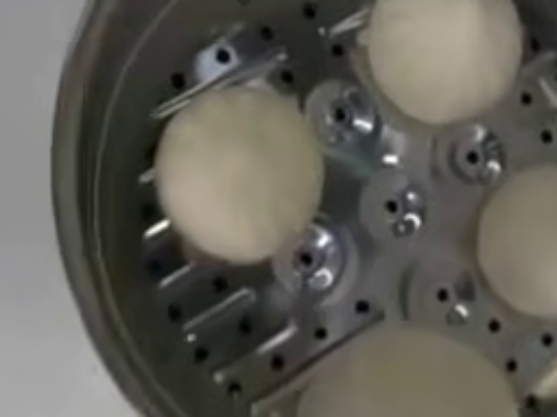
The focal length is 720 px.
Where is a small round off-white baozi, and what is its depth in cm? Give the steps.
Position in the image: (241, 169)
Edges: (239, 88), (239, 263)
Span in the image = 263 - 88 = 175 px
Physical span ≈ 7.7 cm
Distance = focal length · physical span / span in the image = 720 · 7.7 / 175 = 31.7 cm
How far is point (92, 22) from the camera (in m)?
0.267
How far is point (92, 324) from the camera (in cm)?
26.1
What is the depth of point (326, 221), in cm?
35.4
